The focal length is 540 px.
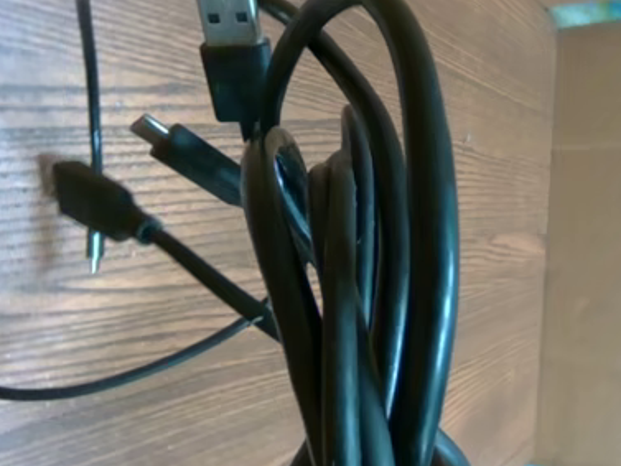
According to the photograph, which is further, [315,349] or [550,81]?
[550,81]

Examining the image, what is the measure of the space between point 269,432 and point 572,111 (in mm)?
774

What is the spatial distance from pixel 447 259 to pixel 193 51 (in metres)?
0.327

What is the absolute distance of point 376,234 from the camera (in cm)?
7.9

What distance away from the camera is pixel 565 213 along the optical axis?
0.906 metres

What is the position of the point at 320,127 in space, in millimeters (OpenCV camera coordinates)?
(9, -88, 452)

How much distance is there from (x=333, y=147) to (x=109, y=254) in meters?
0.213

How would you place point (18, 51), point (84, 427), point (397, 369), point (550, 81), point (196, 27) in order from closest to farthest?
1. point (397, 369)
2. point (18, 51)
3. point (84, 427)
4. point (196, 27)
5. point (550, 81)

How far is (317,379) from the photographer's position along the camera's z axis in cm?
7.0

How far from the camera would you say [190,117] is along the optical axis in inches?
14.16

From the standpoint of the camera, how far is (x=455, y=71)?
2.051ft

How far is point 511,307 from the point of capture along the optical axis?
81.2 centimetres

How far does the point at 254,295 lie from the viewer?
0.410 m

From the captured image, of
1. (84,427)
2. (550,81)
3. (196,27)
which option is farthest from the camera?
(550,81)

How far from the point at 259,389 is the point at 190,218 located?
5.78 inches

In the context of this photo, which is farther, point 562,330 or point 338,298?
point 562,330

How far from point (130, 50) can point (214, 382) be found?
0.733 ft

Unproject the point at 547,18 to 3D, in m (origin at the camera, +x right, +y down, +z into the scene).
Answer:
(0.396, -0.359, 0.853)

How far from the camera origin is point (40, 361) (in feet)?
0.986

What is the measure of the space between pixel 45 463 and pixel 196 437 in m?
0.099

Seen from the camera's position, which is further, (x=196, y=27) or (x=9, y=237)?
(x=196, y=27)

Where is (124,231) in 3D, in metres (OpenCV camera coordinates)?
(-0.099, -0.001, 0.304)

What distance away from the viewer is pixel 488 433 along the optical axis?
0.776 meters
